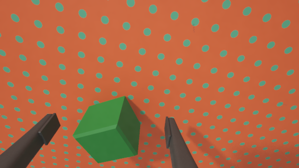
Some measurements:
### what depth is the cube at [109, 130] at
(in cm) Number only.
8.3

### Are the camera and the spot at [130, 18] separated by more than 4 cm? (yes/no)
yes

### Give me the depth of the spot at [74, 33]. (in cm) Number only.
8.5

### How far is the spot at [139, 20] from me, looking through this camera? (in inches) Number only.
3.2

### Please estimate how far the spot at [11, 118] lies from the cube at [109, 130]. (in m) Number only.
0.099

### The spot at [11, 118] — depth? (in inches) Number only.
4.8

